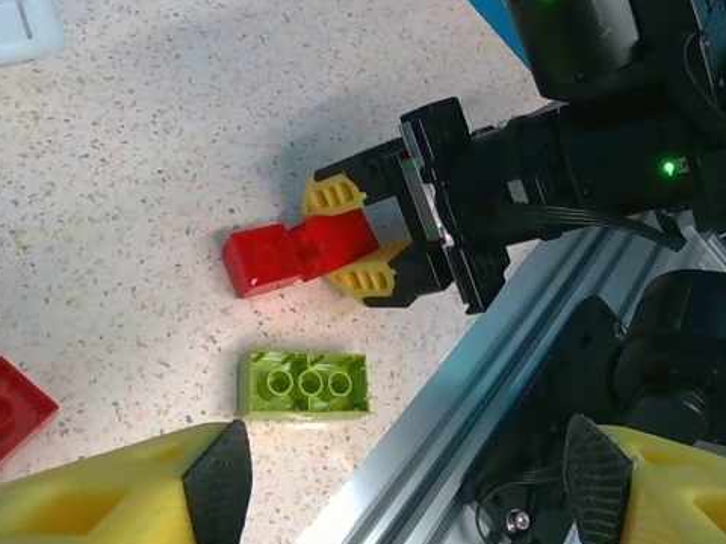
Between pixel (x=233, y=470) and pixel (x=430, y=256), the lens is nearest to pixel (x=233, y=470).
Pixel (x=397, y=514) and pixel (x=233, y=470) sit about twenty-five centimetres from each other.
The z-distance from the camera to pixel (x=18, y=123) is thirty-one centimetres.
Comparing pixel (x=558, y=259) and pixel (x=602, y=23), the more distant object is pixel (x=558, y=259).
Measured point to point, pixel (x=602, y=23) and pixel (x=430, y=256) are thirteen centimetres apart.
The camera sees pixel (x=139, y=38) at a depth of thirty-six centimetres.
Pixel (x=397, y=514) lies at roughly thirty-two centimetres from the camera.
